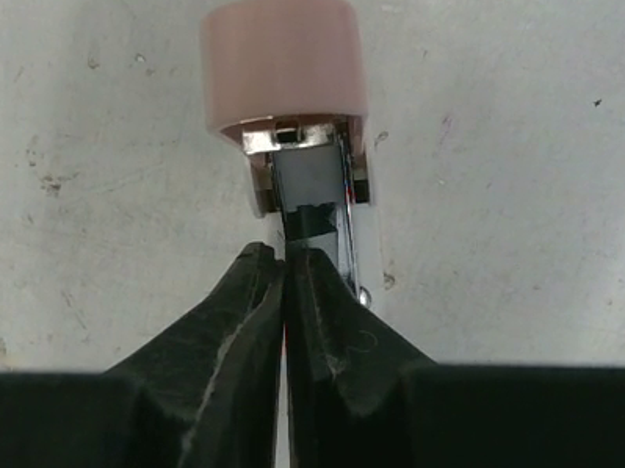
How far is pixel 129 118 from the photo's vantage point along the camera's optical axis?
6.22 inches

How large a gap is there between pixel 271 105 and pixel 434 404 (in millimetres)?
54

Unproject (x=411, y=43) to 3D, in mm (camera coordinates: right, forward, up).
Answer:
(22, 149, 43)

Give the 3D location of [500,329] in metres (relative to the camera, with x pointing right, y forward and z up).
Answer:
(0.050, 0.185, -0.025)

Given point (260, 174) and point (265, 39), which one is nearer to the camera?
point (265, 39)

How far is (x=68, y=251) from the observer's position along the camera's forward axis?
17.5 cm

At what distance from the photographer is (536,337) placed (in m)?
0.19

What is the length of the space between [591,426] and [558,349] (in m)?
0.16

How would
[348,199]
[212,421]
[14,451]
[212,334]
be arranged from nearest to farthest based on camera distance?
[14,451] → [212,421] → [212,334] → [348,199]

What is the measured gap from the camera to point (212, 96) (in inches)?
3.47

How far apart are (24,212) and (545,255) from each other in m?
0.13

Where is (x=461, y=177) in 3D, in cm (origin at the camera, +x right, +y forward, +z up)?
(3.6, 16.5, 1.4)

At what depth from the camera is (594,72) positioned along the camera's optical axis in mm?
152

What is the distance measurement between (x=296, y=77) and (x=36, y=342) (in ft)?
0.45

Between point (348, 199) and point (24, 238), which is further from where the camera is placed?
point (24, 238)

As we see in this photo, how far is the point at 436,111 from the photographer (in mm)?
157

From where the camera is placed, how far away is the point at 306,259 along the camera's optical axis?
0.433 ft

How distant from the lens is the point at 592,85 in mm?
154

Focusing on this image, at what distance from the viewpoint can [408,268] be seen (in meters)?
0.18

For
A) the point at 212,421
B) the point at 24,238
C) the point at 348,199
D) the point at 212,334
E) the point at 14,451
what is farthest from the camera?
the point at 24,238

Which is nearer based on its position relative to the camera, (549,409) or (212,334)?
(549,409)

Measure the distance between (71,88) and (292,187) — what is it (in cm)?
5.8

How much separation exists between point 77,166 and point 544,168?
11.3cm
